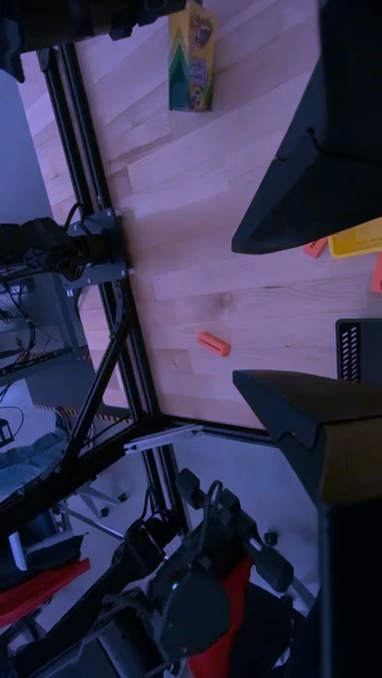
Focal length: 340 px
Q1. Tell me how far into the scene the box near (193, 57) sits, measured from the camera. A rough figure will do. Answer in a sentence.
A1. Its depth is about 16 inches.

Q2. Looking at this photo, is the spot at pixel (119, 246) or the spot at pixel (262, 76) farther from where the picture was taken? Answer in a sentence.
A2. The spot at pixel (119, 246), it's more distant.

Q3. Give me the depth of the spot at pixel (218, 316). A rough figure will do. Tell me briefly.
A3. Somewhere near 22 inches.

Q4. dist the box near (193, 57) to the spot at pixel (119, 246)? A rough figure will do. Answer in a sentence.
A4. That's roughly 12 inches.

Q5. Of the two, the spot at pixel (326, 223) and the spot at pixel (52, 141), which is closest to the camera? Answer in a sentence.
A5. The spot at pixel (326, 223) is closest.

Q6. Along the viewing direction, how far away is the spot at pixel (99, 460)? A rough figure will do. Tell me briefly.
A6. Somewhere near 24 inches.

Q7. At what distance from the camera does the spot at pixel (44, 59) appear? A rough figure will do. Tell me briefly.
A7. Roughly 24 inches.

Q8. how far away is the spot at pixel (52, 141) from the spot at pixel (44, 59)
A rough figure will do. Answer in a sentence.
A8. I'd say 5 inches.

